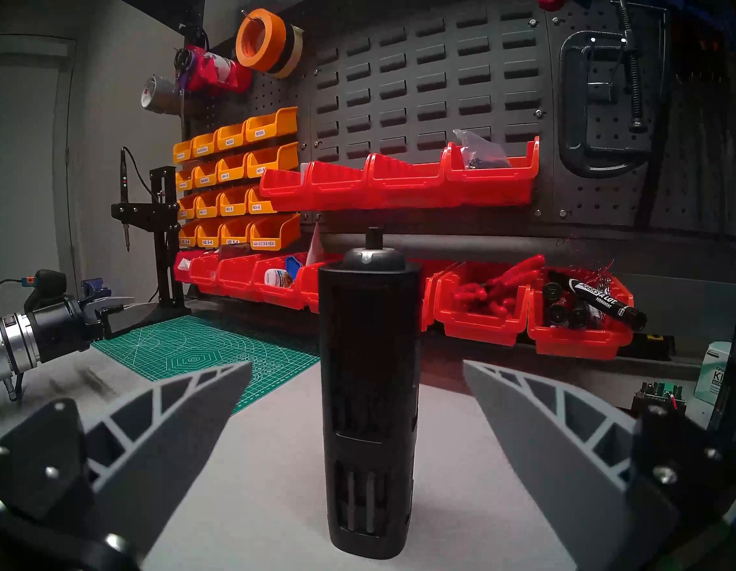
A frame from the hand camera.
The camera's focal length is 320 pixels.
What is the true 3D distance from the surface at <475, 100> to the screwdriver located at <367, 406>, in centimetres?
50.8 centimeters
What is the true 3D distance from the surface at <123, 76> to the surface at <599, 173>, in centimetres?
188.1 centimeters
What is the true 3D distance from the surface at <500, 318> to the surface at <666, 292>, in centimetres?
28.3 centimeters
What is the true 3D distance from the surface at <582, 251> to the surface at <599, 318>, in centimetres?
16.1 centimeters
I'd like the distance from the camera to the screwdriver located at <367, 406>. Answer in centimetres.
17.2 centimeters
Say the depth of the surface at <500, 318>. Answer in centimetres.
34.8 centimeters
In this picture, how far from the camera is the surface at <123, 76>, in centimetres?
119.8 centimeters
